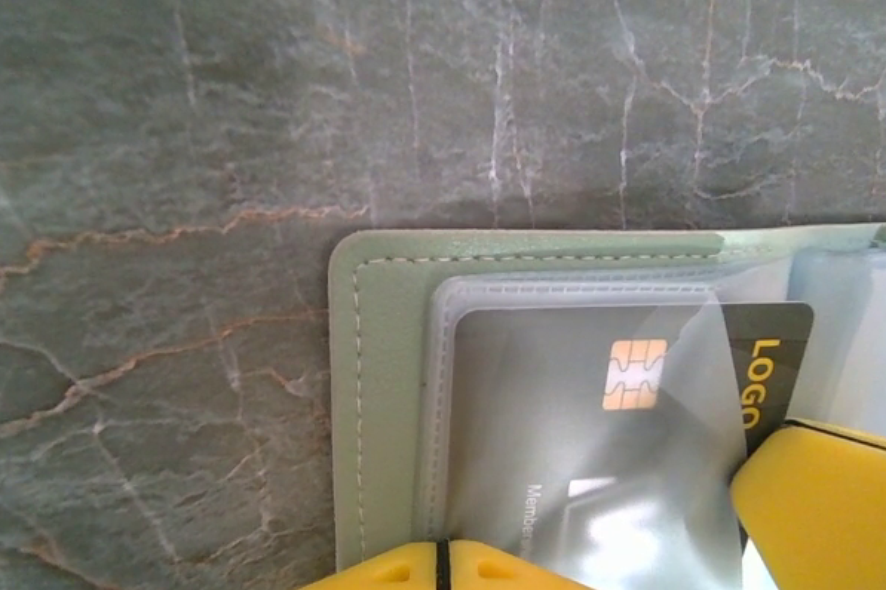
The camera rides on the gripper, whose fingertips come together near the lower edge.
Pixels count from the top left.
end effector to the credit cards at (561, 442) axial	0.8cm.
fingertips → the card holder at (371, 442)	2.6cm.
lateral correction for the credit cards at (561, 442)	Right.
